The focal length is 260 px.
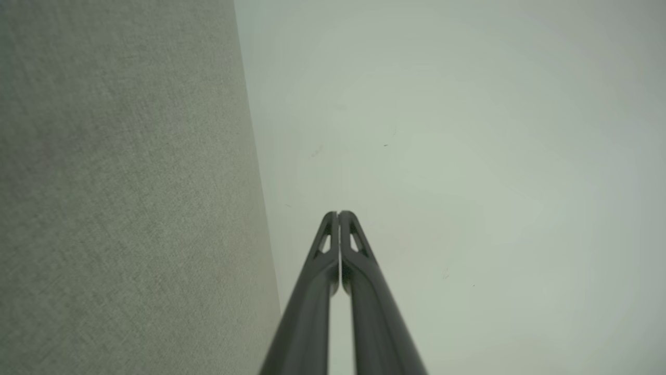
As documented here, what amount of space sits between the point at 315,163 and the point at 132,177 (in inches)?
19.11

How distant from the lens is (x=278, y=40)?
1.637ft

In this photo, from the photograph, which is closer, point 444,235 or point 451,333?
point 444,235

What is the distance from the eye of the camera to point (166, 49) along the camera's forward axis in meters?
0.174

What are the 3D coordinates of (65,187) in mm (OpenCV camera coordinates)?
(-118, 3, 111)

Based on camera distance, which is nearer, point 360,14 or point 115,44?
point 115,44

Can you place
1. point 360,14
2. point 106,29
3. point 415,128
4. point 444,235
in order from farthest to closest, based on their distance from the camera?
point 444,235 → point 415,128 → point 360,14 → point 106,29

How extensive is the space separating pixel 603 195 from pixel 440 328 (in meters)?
0.623

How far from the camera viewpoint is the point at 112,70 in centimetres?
13.2

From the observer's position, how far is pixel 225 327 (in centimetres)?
25.8

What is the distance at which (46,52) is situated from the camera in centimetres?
10.1

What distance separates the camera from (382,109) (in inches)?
21.80

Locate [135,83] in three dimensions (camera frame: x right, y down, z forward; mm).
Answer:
(-114, -57, 147)

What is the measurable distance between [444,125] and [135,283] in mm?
581

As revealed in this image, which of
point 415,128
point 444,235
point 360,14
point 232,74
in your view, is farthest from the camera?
point 444,235

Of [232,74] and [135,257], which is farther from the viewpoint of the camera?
[232,74]

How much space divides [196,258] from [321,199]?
0.473 m

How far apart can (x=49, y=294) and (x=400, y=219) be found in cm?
65.4

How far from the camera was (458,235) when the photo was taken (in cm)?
68.3

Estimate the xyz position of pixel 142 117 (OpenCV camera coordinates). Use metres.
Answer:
(-0.113, -0.038, 0.153)

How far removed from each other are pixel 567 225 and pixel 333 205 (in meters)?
0.590

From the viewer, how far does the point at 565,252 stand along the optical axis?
64.6cm

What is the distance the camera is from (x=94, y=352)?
0.403 ft
